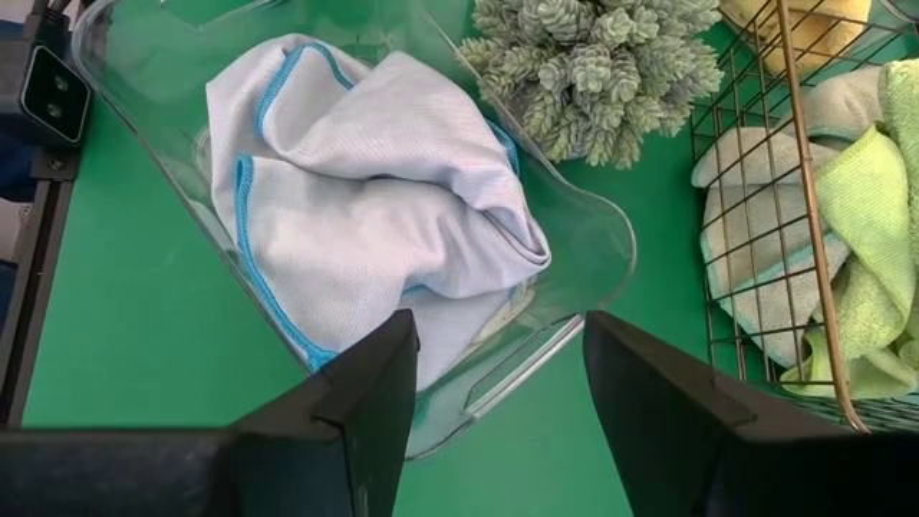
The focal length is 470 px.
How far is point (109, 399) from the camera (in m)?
0.270
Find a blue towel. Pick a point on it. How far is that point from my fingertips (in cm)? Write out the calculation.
Where the fingertips would meet: at (504, 340), depth: about 10.9 cm
Blue towel: at (375, 188), depth: about 26.7 cm
Forward = object depth - fingertip depth = 26.7 - 10.9 = 15.8 cm
Right of the fingertips: about -5.8 cm
Down from the fingertips: about -5.9 cm
Distance = sqrt(forward^2 + right^2 + down^2) = sqrt(15.8^2 + (-5.8)^2 + (-5.9)^2) = 17.8 cm
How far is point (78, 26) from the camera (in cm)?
29.7
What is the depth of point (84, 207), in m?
0.291
